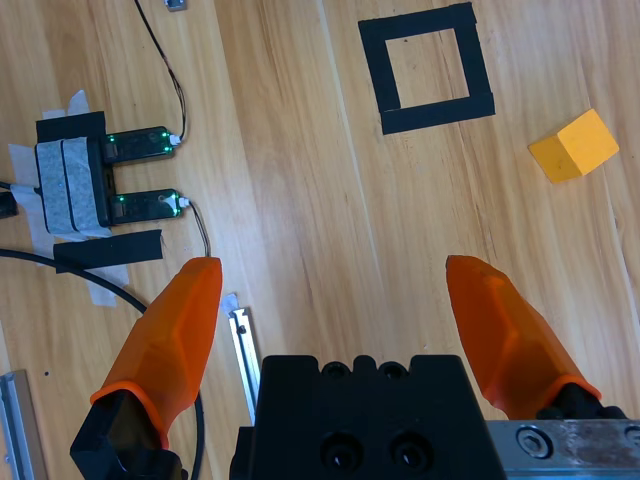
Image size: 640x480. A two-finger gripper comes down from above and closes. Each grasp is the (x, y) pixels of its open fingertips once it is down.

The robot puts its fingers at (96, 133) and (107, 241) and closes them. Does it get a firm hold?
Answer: Yes

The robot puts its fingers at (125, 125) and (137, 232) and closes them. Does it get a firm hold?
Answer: Yes

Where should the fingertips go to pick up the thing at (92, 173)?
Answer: [[93, 133], [127, 235]]

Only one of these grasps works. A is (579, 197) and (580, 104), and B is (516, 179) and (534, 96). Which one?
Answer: A

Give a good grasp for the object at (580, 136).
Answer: [[547, 190], [571, 110]]

